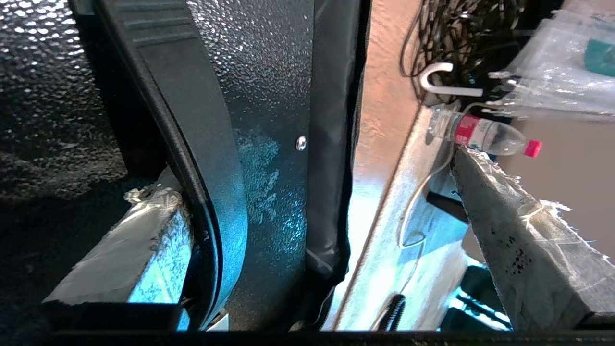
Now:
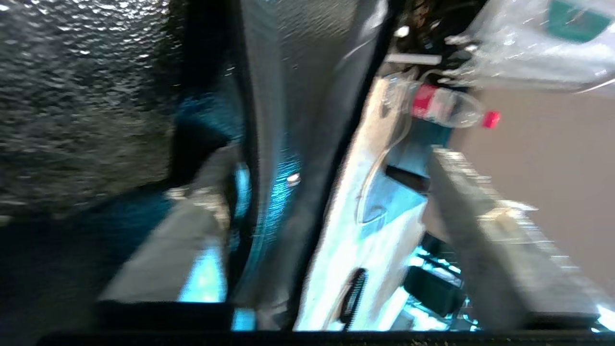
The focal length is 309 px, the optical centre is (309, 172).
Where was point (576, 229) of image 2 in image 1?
out of view
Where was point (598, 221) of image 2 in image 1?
out of view
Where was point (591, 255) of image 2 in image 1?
out of view
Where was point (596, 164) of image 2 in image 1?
out of view
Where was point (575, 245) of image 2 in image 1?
out of view
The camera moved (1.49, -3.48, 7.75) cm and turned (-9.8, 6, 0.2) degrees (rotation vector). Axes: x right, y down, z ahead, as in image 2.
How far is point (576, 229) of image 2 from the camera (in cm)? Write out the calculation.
Same point in image 1: out of view, so can't triangulate
Depth by eye ≈ 56.7 cm
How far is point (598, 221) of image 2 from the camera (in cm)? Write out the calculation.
Same point in image 1: out of view, so can't triangulate
Depth by eye ≈ 55.0 cm
